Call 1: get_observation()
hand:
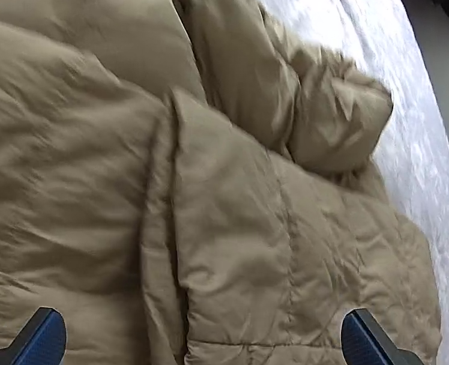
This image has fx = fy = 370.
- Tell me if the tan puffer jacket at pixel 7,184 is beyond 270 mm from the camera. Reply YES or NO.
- NO.
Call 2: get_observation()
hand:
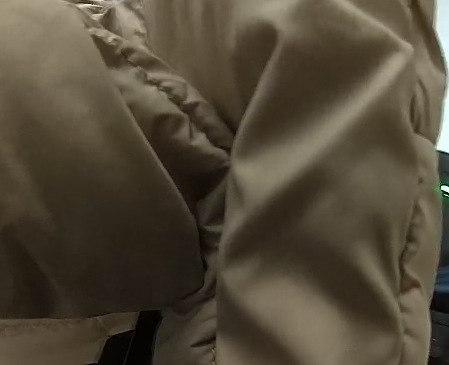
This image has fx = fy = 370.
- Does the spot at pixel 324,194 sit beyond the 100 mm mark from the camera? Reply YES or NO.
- NO.
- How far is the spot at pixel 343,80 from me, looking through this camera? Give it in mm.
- 61 mm.
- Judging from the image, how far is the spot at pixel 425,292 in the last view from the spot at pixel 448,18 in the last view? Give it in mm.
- 1406 mm.
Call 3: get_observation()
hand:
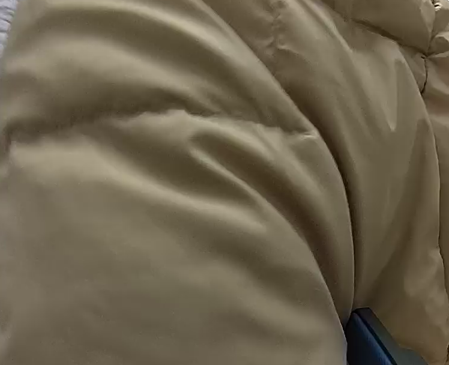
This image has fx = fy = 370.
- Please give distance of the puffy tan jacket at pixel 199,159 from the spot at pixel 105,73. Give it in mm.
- 25 mm.
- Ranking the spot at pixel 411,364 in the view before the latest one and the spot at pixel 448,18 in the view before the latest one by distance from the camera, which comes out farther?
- The spot at pixel 448,18 in the view before the latest one.
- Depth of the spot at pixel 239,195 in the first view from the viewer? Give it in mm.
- 162 mm.
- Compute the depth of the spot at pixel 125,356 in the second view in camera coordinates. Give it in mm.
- 88 mm.
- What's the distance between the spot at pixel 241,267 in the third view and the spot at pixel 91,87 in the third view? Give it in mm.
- 45 mm.
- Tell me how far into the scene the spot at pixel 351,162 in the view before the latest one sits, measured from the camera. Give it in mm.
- 60 mm.
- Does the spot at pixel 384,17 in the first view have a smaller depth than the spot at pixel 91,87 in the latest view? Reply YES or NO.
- NO.
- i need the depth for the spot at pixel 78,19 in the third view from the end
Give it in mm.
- 145 mm.
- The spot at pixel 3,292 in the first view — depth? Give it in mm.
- 107 mm.
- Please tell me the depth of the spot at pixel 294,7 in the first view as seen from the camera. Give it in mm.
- 412 mm.
